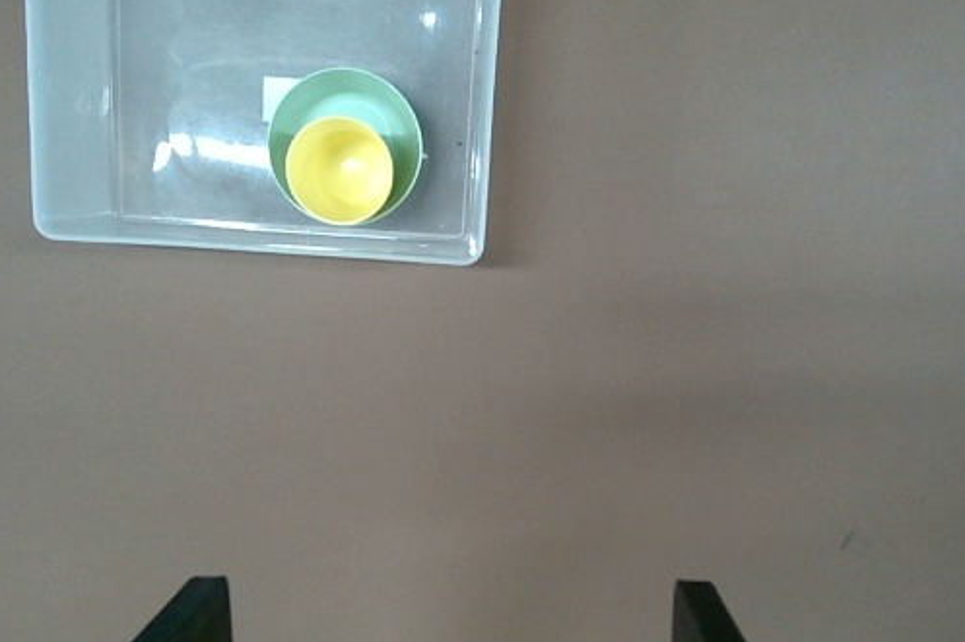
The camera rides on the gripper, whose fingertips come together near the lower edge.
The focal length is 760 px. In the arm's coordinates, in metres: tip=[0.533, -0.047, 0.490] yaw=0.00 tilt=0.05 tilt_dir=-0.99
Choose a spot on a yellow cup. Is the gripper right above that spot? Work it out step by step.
Yellow cup: pixel (340, 163)
Going straight down, the gripper lands at: (471, 338)
Gap right in the image ≈ -0.091 m
Gap up in the image ≈ 0.143 m
Image right, in the arm's axes = (cos(yaw), sin(yaw)) = (cos(0.00), sin(0.00)) = (1.000, 0.000)
Image up, in the arm's axes = (-sin(yaw), cos(yaw)) = (0.000, 1.000)
Move = gap right × image right + gap up × image up = -0.091 × (1.000, 0.000) + 0.143 × (0.000, 1.000) = (-0.091, 0.143) m
New position = tip + move = (0.533, -0.047) + (-0.091, 0.143) = (0.442, 0.096) m
Length of the move = √((-0.091)² + 0.143²) = 0.169 m
Lined up (within 0.02 m)? 0.169 ≥ 0.02, so no
